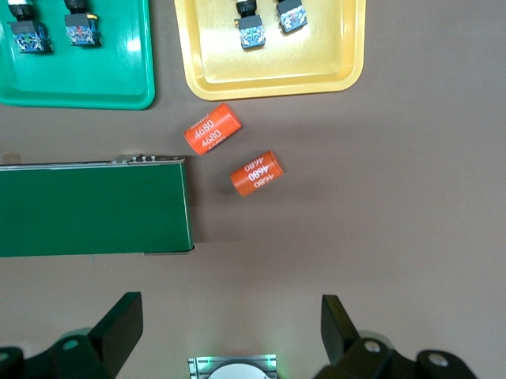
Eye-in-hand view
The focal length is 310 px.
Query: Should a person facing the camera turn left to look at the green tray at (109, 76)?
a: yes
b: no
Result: b
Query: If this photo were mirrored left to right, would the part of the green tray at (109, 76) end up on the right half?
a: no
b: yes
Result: b
